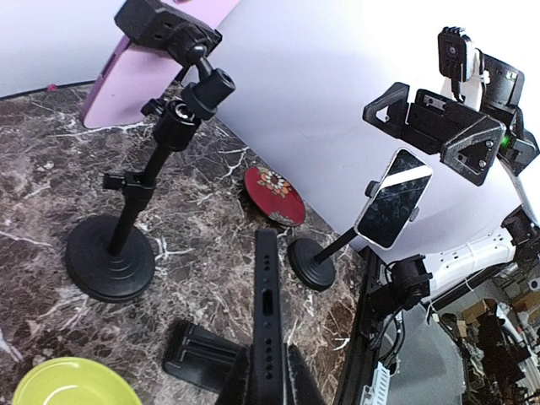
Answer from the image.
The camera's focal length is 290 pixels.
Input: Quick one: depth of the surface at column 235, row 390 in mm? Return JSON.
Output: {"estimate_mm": 64}
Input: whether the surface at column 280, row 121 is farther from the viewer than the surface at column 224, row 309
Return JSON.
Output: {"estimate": true}
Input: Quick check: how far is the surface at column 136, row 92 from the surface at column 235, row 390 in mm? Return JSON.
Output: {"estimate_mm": 194}
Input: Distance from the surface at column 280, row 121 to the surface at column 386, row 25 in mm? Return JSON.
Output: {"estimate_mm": 357}
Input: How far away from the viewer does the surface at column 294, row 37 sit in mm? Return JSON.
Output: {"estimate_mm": 622}
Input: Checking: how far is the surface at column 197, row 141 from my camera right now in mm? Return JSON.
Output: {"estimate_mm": 580}
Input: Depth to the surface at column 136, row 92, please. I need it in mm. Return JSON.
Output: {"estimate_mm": 184}
